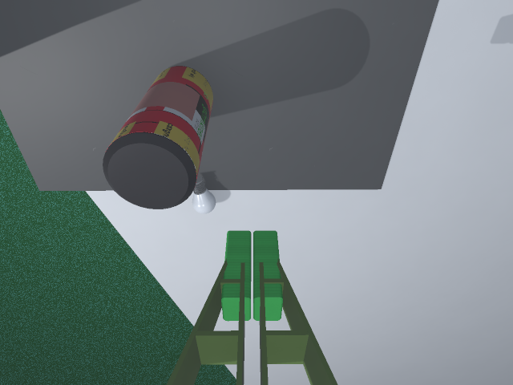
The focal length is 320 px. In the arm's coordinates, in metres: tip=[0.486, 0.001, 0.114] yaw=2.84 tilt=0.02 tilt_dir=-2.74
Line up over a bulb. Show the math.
Bulb: at (203, 197)
Where the gripper would land: (248, 97)
Gap right in the image: about -0.048 m
Gap up in the image: about -0.100 m
Image right, in the arm's axes = (cos(yaw), sin(yaw)) = (cos(2.84), sin(2.84)) = (-0.955, 0.297)
Image up, in the arm's axes = (-sin(yaw), cos(yaw)) = (-0.297, -0.955)
Move = gap right * image right + gap up * image up = -0.048 * (-0.955, 0.297) + (-0.100) * (-0.297, -0.955) = (0.076, 0.081) m
Goal = tip + move = (0.486, 0.001) + (0.076, 0.081) = (0.562, 0.082) m
Distance to move = sqrt(0.076^2 + 0.081^2) = 0.111 m
Already lined up (within 0.02 m)? 0.111 >= 0.02, so no
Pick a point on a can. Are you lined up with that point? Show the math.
Can: at (162, 141)
Where the gripper would land: (248, 97)
Gap right in the image: about -0.048 m
Gap up in the image: about 0.025 m (as if seen from straight overhead; perspective puts the point's pixel below the landing spot)
Image right, in the arm's axes = (cos(yaw), sin(yaw)) = (cos(2.84), sin(2.84)) = (-0.955, 0.297)
Image up, in the arm's axes = (-sin(yaw), cos(yaw)) = (-0.297, -0.955)
Move = gap right * image right + gap up * image up = -0.048 * (-0.955, 0.297) + 0.025 * (-0.297, -0.955) = (0.038, -0.038) m
Goal = tip + move = (0.486, 0.001) + (0.038, -0.038) = (0.524, -0.037) m
Distance to move = sqrt(0.038^2 + (-0.038)^2) = 0.054 m
Lined up (within 0.02 m)? 0.054 >= 0.02, so no
